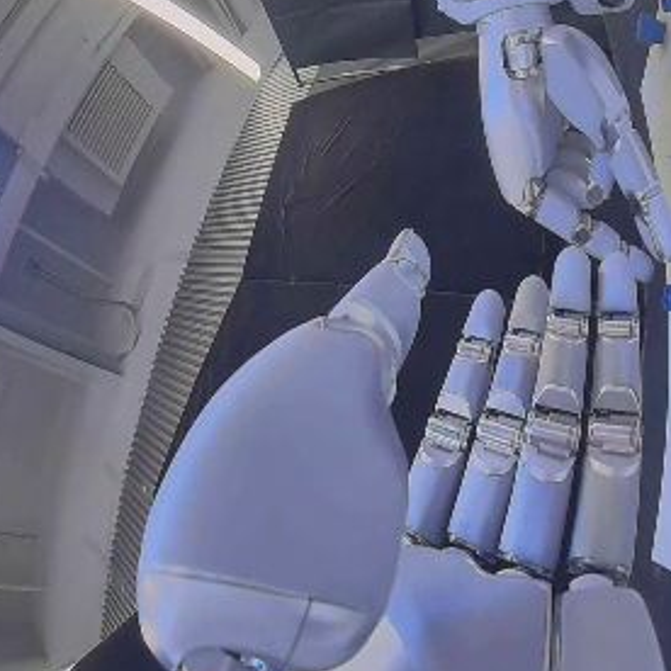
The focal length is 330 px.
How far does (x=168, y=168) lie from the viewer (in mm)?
1714

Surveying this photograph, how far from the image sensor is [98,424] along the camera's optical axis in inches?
59.63

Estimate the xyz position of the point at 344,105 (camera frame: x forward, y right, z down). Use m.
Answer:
(1.162, 0.018, -0.705)

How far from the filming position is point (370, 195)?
0.952m

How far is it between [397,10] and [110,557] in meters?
2.267

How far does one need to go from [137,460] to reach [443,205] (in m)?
1.480

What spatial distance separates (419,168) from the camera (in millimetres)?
882

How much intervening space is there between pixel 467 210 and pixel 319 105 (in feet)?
2.646

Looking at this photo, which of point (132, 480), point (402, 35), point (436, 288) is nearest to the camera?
point (436, 288)

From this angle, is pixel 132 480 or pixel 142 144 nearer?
pixel 132 480

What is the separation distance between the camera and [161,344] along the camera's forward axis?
145.0 cm

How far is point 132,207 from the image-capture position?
64.05 inches

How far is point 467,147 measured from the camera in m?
0.811

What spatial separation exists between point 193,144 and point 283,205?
40.53 inches

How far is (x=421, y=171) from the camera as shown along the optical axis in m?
0.874

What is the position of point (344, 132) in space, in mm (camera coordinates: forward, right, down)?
(1109, 20, -582)

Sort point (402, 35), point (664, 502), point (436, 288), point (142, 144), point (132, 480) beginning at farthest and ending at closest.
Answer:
point (142, 144)
point (132, 480)
point (402, 35)
point (436, 288)
point (664, 502)

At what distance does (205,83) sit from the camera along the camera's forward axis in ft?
6.126

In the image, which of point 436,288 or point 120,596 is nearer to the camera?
point 436,288

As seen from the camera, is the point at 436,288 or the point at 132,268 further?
the point at 132,268

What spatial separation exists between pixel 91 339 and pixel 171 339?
1.991ft

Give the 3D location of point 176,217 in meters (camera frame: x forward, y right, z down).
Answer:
(1.654, -0.862, -0.507)

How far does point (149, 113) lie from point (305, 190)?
1.285 metres
